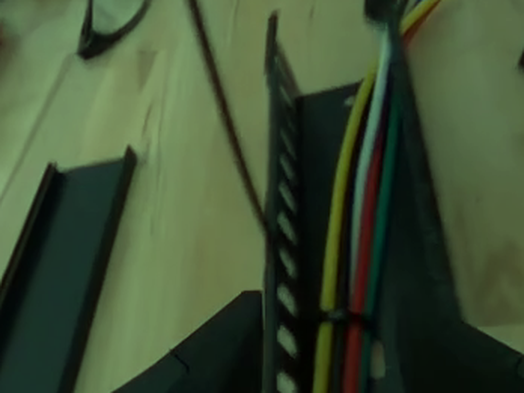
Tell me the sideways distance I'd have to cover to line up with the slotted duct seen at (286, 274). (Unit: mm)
12 left
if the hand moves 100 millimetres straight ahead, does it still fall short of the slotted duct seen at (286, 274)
no
